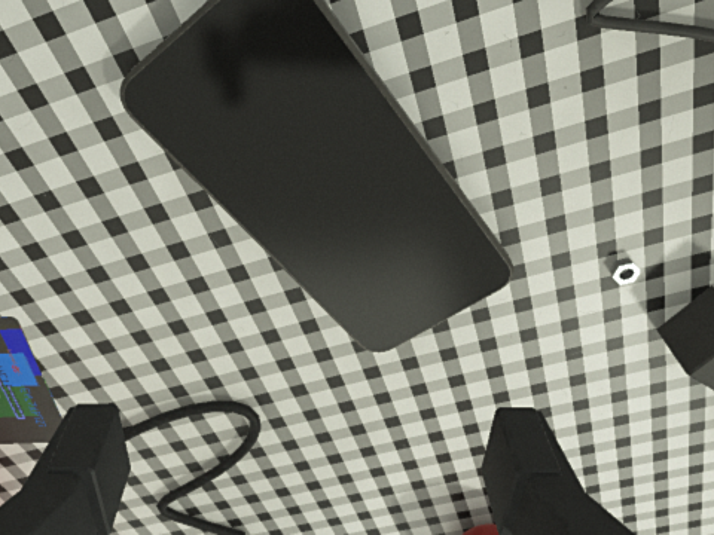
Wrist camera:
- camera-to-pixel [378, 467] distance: 13.4 inches
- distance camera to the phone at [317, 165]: 8.8 inches
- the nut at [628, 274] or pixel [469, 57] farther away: The nut at [628, 274]
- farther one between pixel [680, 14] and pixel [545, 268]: Pixel [545, 268]
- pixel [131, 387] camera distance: 11.7 inches
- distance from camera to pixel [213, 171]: 8.8 inches
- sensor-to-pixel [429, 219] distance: 9.4 inches
